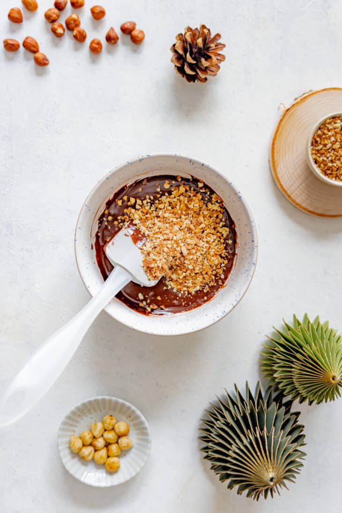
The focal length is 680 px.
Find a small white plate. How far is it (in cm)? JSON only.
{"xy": [84, 424], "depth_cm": 73.8}
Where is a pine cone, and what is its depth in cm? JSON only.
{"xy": [197, 54], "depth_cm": 71.4}
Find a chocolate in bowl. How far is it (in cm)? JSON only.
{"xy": [161, 288], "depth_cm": 70.4}
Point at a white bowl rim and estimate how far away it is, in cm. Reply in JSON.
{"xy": [181, 313], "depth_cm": 70.5}
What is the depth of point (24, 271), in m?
0.741
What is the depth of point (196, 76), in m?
0.727
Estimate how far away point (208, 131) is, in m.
0.740
